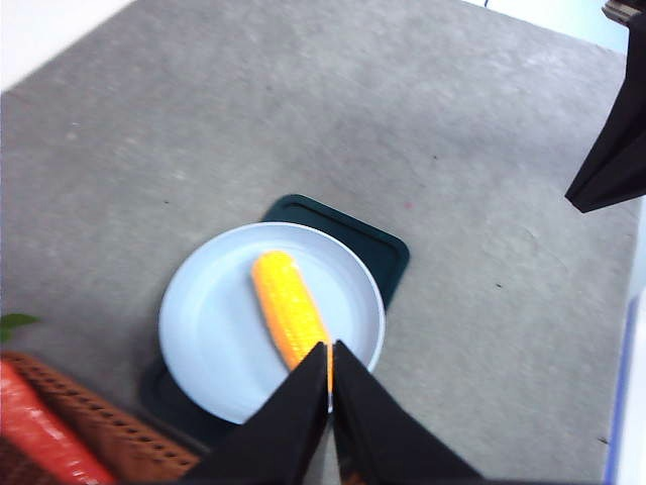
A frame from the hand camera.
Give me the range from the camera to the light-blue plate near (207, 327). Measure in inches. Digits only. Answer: 17.4
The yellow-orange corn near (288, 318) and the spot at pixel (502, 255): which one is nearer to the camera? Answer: yellow-orange corn near (288, 318)
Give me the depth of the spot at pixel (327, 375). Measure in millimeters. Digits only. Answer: 105
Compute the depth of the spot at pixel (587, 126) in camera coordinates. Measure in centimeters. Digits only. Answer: 64.5
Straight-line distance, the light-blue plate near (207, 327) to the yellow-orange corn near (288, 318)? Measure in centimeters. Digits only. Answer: 8.3
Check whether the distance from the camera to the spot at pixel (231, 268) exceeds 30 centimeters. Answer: Yep
